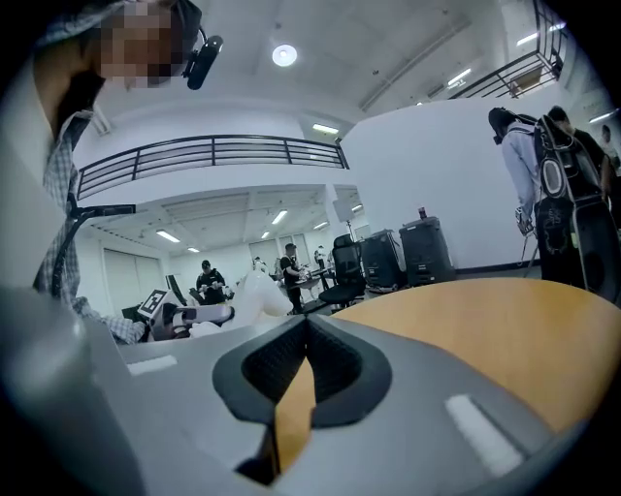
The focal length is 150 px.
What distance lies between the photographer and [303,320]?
97mm

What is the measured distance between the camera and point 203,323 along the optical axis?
166 millimetres

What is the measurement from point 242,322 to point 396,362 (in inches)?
7.49

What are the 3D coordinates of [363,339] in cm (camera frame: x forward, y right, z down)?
(6.8, 2.8, 5.0)

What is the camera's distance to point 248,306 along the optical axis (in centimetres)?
18.2

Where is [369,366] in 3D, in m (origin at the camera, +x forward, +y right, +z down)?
(0.049, 0.025, 0.052)

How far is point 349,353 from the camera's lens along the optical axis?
0.205ft

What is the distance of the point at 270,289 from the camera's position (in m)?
0.20

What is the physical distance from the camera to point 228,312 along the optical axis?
19.4 centimetres

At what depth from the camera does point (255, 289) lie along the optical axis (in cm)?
18.8

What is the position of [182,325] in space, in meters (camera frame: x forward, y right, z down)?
(0.165, -0.194, 0.123)

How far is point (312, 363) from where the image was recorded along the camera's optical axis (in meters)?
0.09

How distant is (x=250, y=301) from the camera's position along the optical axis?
184mm
